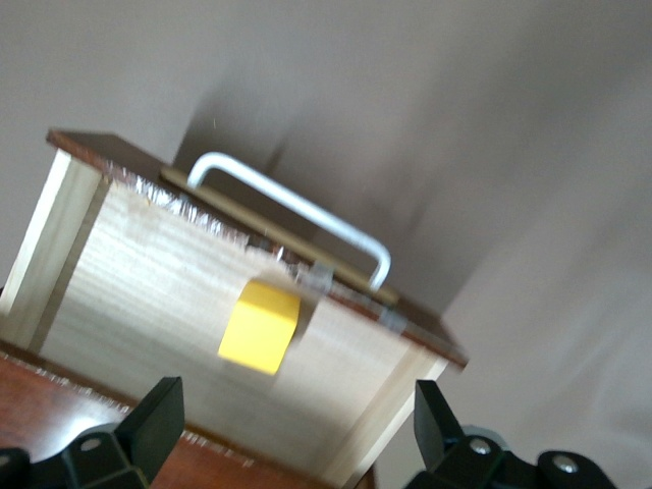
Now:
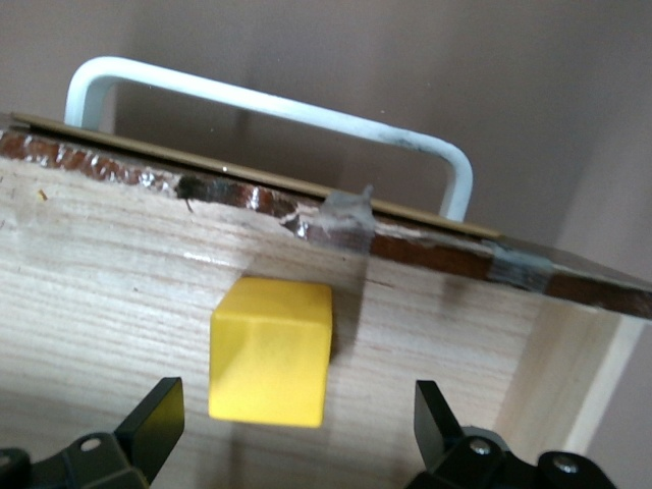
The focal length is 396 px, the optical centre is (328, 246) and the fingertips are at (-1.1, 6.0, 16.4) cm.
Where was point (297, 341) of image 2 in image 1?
[277, 326]
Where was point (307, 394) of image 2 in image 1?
[273, 355]
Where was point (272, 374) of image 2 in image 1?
[258, 339]
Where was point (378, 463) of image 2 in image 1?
[297, 407]
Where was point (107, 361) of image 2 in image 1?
[153, 305]
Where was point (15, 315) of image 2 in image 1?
[107, 263]
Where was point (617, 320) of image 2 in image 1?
[436, 358]
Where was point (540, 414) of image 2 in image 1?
[392, 399]
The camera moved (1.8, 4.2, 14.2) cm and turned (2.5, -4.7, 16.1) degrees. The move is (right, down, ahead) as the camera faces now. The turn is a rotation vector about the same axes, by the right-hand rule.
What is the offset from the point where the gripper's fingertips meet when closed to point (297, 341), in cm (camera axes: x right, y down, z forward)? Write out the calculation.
Match in image 1: (277, 326)
Lens distortion: small
Corrected for the turn = (277, 326) rotated by (-2.5, 4.7, -16.1) degrees = (336, 350)
Shift in x = 336 - 297 = 39 px
Pixels from centre = 336 - 328 = 8 px
Depth = (focal length × move right - pixels from centre × move ahead) / shift = (396 × 1.8 - 8 × 14.2) / 39 = (712.8 - 113.6) / 39 = 599.2 / 39 = 15.4 cm
Right of the camera = (x - centre x) × depth / focal length = (297 - 328) × 15.4 / 396 = -1.2 cm
Down from the camera = (y - centre y) × depth / focal length = (341 - 246) × 15.4 / 396 = 3.7 cm
From the fingertips = (right, down, depth) - fingertips = (-1.2, 3.7, 15.4) - (-1.1, 6.0, 16.4) = (-0.1, -2.3, -1.0) cm
Would the fingertips close on that exact spot? no
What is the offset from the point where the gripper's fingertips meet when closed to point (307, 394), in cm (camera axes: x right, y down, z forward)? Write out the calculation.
Match in image 1: (273, 355)
Lens distortion: small
Corrected for the turn = (273, 355) rotated by (-2.5, 4.7, -16.1) degrees = (340, 380)
Shift in x = 340 - 307 = 33 px
Pixels from centre = 340 - 328 = 12 px
Depth = (focal length × move right - pixels from centre × move ahead) / shift = (396 × 1.8 - 12 × 14.2) / 33 = (712.8 - 170.4) / 33 = 542.4 / 33 = 16.4 cm
Right of the camera = (x - centre x) × depth / focal length = (307 - 328) × 16.4 / 396 = -0.9 cm
Down from the camera = (y - centre y) × depth / focal length = (394 - 246) × 16.4 / 396 = 6.1 cm
From the fingertips = (right, down, depth) - fingertips = (-0.9, 6.1, 16.4) - (-1.1, 6.0, 16.4) = (0.2, 0.1, 0.0) cm
Would the fingertips close on that exact spot? yes
